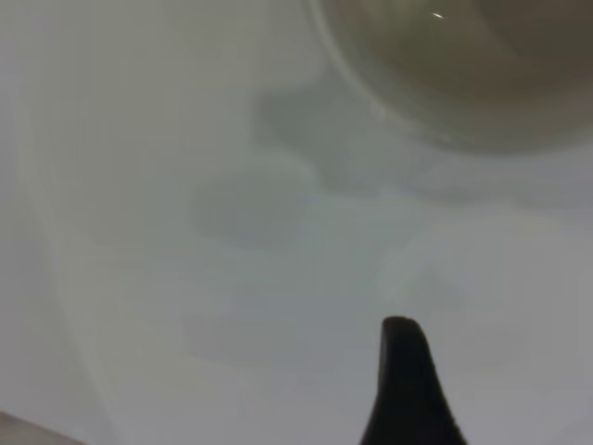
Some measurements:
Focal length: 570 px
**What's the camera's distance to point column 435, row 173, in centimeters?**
Around 24.7 cm.

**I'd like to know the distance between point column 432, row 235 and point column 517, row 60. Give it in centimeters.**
Best guess: 8.5 cm.

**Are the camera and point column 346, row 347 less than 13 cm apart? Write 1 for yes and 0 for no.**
0

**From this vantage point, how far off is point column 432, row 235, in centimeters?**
It's roughly 26.4 cm from the lens.

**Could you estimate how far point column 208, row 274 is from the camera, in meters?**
Roughly 0.306 m.

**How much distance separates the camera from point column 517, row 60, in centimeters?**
Around 21.6 cm.

